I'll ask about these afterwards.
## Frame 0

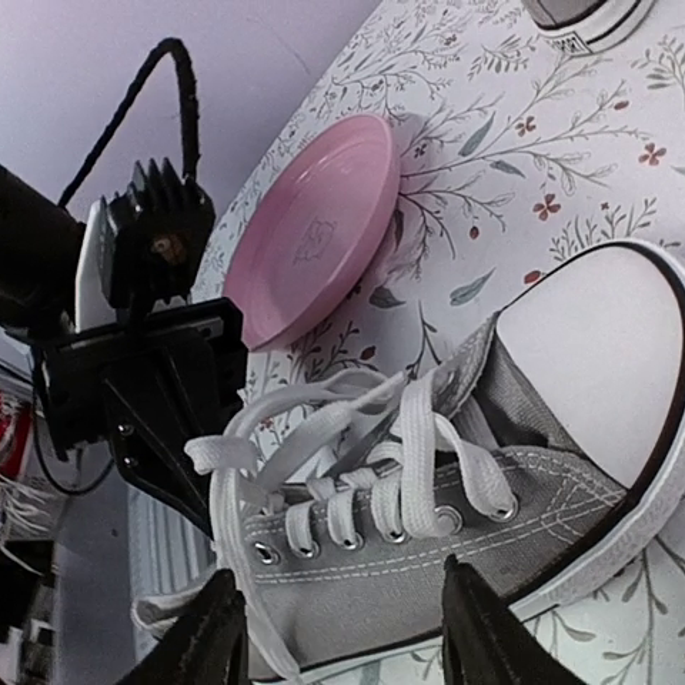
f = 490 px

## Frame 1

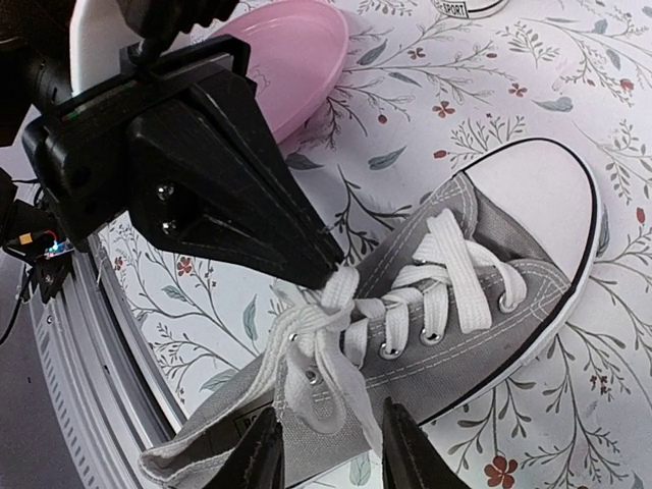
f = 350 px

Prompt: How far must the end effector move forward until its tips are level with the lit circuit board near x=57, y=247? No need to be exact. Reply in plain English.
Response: That'd be 9 inches.

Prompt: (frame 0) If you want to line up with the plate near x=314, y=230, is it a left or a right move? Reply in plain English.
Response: Left!

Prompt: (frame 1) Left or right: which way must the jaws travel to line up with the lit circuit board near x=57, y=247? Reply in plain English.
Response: Should be left.

